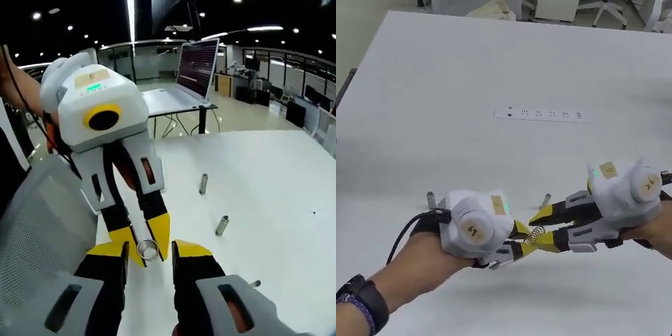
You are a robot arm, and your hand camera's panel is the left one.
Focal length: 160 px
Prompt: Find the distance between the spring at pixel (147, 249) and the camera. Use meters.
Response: Approximately 0.133 m.

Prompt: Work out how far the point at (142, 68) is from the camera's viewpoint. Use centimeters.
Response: About 505.9 cm.

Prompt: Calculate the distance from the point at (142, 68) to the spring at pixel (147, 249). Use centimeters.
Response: It's about 634.1 cm.

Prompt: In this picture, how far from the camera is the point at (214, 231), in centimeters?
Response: Estimated at 29.7 cm.

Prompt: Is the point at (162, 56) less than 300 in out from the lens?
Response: yes

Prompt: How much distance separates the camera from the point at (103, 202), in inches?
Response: I'd say 5.1 in.

